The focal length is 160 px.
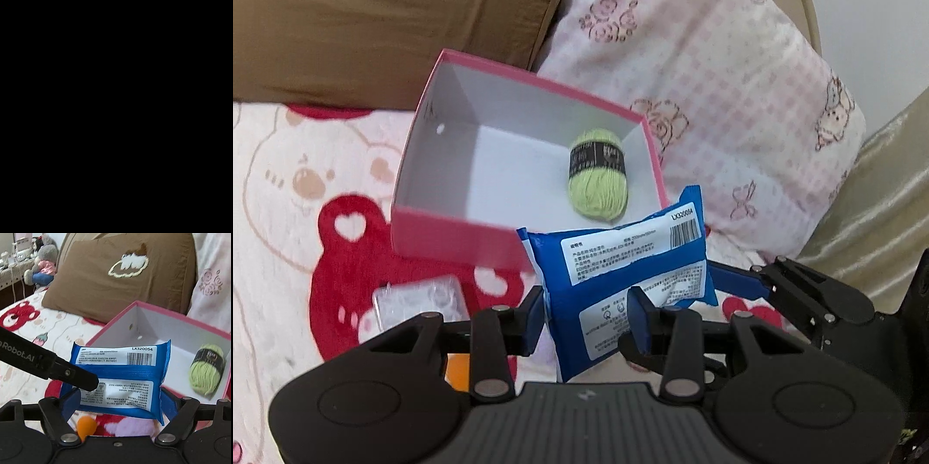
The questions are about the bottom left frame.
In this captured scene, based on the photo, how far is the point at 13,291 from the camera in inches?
40.93

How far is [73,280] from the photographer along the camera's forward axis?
594 millimetres

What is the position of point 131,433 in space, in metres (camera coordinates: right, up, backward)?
(0.028, -0.151, -0.265)

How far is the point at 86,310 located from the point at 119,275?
170 millimetres

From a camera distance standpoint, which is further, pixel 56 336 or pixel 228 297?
pixel 56 336

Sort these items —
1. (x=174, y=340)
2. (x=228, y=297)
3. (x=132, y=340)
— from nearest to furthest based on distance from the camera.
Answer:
(x=228, y=297) → (x=174, y=340) → (x=132, y=340)

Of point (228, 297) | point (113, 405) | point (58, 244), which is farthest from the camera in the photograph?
point (58, 244)

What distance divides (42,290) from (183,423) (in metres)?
1.225

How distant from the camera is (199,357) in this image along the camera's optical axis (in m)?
0.329

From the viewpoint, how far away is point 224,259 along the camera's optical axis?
272mm

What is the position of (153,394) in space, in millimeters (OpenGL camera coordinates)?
(31, -37, -127)

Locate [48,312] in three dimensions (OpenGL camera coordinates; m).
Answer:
(-0.291, 0.160, -0.673)

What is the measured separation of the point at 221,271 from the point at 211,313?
11.0 centimetres

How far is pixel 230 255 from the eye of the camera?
257 millimetres

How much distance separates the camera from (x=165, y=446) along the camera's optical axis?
0.166 feet

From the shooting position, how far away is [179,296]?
1.316ft

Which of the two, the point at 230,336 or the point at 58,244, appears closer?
the point at 230,336

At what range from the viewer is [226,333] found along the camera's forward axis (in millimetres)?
312

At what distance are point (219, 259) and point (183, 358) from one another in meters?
0.269

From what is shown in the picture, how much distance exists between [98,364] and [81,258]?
2.045 ft

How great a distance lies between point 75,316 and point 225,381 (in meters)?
0.528

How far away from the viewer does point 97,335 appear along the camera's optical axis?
0.357 m
